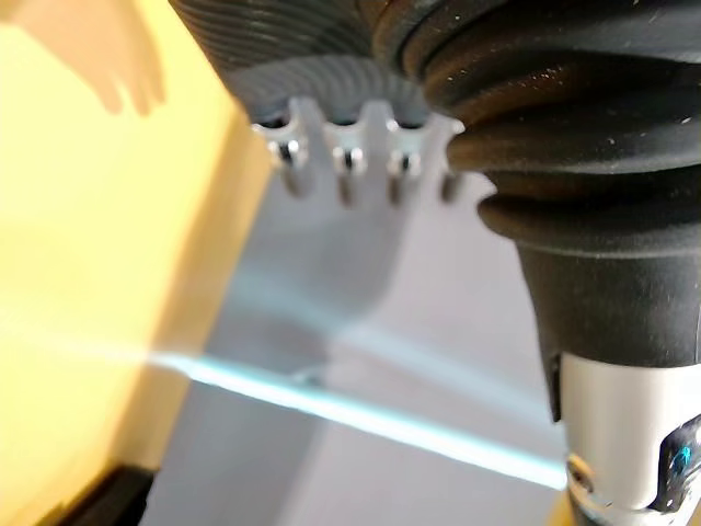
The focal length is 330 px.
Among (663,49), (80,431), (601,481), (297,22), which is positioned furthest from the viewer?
(80,431)

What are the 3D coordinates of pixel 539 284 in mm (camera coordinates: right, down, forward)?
(47, 3, 87)

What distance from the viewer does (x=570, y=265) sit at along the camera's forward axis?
0.252 feet

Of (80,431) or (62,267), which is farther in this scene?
(80,431)

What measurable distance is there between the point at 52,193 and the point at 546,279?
6.99 inches

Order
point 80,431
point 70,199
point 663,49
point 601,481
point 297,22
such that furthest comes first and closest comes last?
1. point 80,431
2. point 70,199
3. point 601,481
4. point 297,22
5. point 663,49

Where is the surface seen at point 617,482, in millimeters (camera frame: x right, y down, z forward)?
(76, 62, 97)

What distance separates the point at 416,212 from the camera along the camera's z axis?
0.728m

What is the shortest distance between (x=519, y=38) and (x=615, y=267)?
5.0 cm

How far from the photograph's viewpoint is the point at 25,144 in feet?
0.360

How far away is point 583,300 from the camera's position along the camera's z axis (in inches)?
3.15

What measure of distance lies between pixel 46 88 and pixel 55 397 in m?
0.166

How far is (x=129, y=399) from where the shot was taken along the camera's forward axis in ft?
0.952

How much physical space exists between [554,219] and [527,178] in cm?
1.0

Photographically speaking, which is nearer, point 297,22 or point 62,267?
point 297,22

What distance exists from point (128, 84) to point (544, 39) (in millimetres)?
170

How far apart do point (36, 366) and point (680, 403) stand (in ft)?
0.829

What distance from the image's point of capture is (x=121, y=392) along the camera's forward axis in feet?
0.876

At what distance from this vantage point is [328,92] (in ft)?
0.303

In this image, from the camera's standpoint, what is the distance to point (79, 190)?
5.64 inches

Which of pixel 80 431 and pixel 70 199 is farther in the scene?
pixel 80 431

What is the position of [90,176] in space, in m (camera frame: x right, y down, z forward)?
(-0.120, -0.043, 0.146)

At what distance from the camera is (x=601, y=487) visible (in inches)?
3.96
